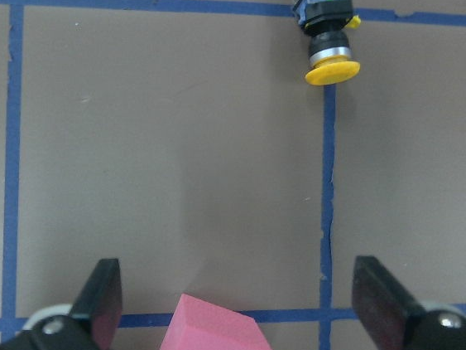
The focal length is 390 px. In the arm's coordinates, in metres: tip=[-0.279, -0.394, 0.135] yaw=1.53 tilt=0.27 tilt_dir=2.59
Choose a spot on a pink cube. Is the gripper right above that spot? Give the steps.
Pink cube: at (211, 340)
Spot straight below the gripper: (203, 232)
Gap right in the picture ≈ -0.001 m
Gap up in the picture ≈ -0.058 m
Picture right, in the arm's axes = (cos(yaw), sin(yaw)) = (cos(1.53), sin(1.53)) = (0.041, 0.999)
Picture up, in the arm's axes = (-sin(yaw), cos(yaw)) = (-0.999, 0.041)
Move = gap right * picture right + gap up * picture up = -0.001 * (0.041, 0.999) + (-0.058) * (-0.999, 0.041) = (0.058, -0.003) m
Goal = tip + move = (-0.279, -0.394) + (0.058, -0.003) = (-0.221, -0.397) m
Length of the move = sqrt(0.058^2 + (-0.003)^2) = 0.058 m
Lined up (within 0.02 m)? 0.058 >= 0.02, so no
